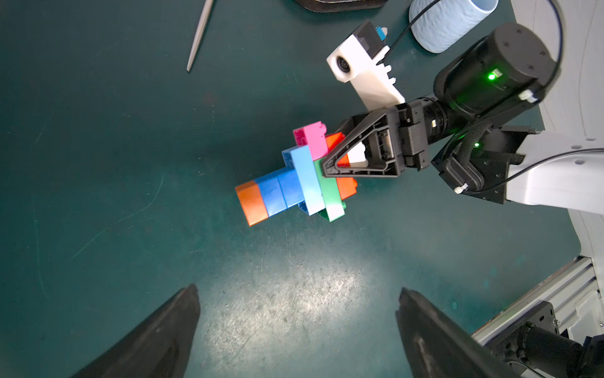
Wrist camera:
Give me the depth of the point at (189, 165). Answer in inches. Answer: 9 inches
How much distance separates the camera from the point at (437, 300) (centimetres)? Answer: 34 centimetres
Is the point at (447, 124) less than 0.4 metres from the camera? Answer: yes
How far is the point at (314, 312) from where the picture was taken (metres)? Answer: 0.27 metres
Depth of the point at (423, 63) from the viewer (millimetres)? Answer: 374 millimetres
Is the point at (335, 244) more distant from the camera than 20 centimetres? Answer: yes
